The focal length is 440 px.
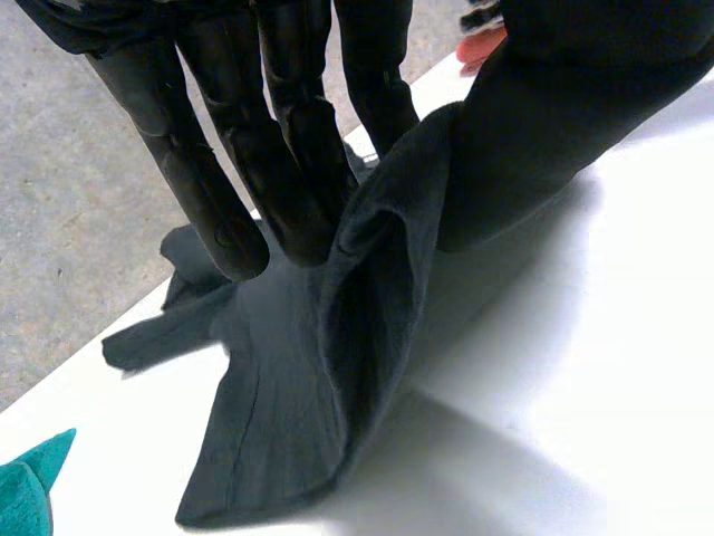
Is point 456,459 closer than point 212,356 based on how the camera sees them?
Yes

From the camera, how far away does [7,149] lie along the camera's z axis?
544mm

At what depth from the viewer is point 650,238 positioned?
23.6cm

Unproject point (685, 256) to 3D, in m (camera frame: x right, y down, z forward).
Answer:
(0.164, -0.008, 0.217)

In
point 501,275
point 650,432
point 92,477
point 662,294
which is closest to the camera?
point 650,432

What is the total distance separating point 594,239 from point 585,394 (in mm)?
107

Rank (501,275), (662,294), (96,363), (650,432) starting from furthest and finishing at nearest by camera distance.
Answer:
(96,363), (501,275), (662,294), (650,432)

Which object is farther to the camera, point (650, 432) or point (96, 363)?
point (96, 363)

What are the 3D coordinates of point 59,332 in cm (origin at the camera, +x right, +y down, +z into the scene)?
(-41.5, 8.4, 60.4)

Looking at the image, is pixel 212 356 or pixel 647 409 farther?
pixel 212 356

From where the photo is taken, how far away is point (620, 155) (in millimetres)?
306

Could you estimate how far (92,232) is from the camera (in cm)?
60.8

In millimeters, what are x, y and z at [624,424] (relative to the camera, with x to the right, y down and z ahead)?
(105, 61, 172)

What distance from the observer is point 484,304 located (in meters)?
0.259

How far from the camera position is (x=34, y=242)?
57.3 centimetres

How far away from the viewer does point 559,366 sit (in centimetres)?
20.5

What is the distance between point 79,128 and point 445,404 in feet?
2.006

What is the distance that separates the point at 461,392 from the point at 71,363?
57.4 centimetres

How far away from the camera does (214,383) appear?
343mm

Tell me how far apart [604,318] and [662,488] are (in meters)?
0.082

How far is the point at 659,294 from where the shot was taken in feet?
0.682

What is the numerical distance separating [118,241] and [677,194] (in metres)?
0.651

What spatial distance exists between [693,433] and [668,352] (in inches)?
1.47
